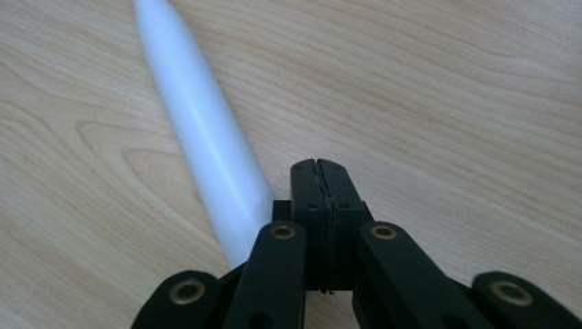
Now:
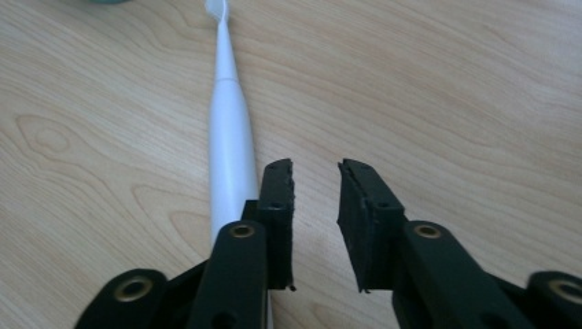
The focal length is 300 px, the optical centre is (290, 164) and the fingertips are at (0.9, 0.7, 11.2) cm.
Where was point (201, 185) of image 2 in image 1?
[159, 117]
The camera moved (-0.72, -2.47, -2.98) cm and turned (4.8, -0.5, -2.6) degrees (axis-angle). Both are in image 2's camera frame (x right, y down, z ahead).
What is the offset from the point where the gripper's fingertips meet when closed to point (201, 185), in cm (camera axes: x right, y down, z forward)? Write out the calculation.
Same point in image 1: (159, 117)
Lens distortion: small
Corrected for the turn = (159, 117) rotated by (-4.8, 0.5, 2.6) degrees = (165, 137)
Shift in y = 137 - 185 = -48 px
Pixels from centre = 137 - 164 = -27 px
Depth = (focal length × move down - pixels from centre × move ahead) / shift = (300 × (-2.47) - (-27) × (-2.98)) / (-48) = (-741 - 80.46) / (-48) = -821.46 / (-48) = 17.1 cm
Right of the camera = (x - centre x) × depth / focal length = (201 - 290) × 17.1 / 300 = -5.1 cm
Down from the camera = (y - centre y) × depth / focal length = (185 - 164) × 17.1 / 300 = 1.2 cm
From the fingertips = (right, down, depth) - fingertips = (-5.1, 1.2, 17.1) - (0.9, 0.7, 11.2) = (-6.0, 0.5, 5.9) cm
Between the fingers? no
